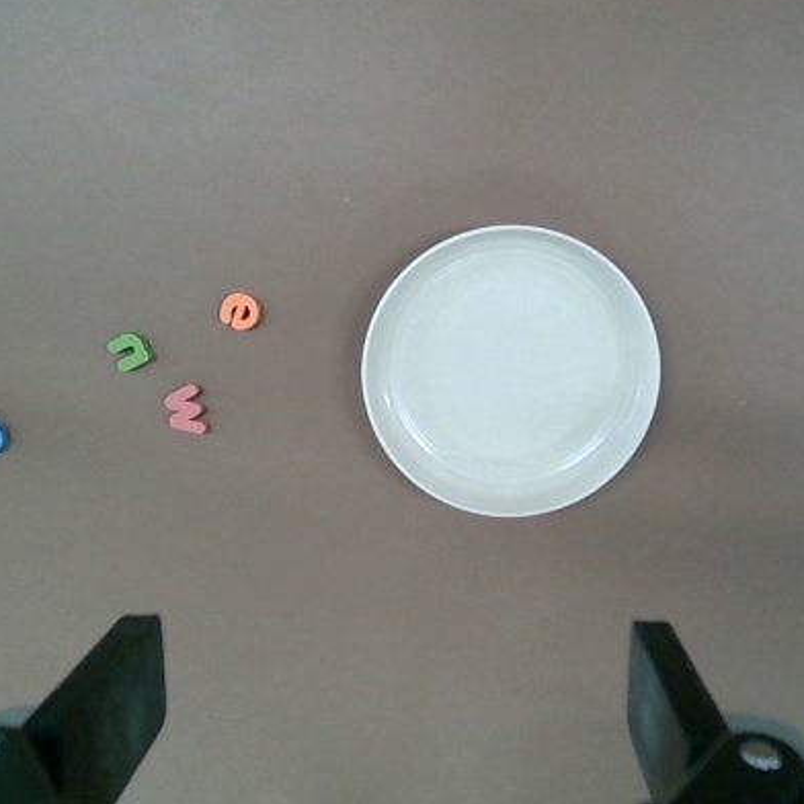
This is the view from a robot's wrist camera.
**Question:** how far is the beige plate @ [511, 370] off the gripper line vertically in the hand cam
**Answer:** up by 0.1 centimeters

**Question:** Tell me how much farther the gripper must advance to line up with the beige plate @ [511, 370].
**Answer:** 38.6 centimeters

**Question:** Horizontal alignment with the beige plate @ [511, 370] requires moving which way, left or right?
**Answer:** right

